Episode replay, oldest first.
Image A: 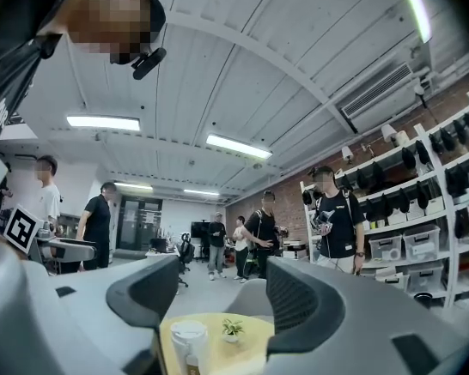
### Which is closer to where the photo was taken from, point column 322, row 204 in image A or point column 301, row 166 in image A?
Point column 322, row 204 in image A sits closer.

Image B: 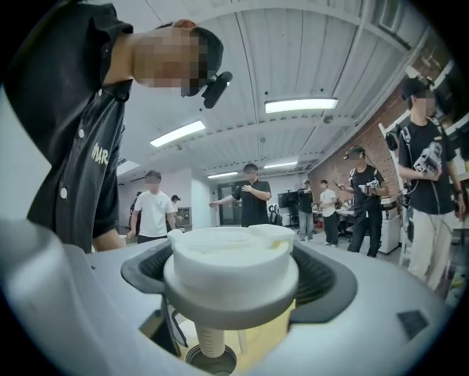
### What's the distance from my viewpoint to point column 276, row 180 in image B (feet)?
17.0 feet from the camera.

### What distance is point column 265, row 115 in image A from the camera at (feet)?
Approximately 6.5 feet.

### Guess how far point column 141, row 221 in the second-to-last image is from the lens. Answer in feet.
The camera is 14.5 feet from point column 141, row 221 in the second-to-last image.

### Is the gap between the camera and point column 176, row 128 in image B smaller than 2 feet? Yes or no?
no

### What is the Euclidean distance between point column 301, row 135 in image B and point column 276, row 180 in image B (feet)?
I get 9.1 feet.

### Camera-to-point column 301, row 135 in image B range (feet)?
The depth is 8.7 feet.

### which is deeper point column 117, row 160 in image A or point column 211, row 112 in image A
Point column 117, row 160 in image A is farther.

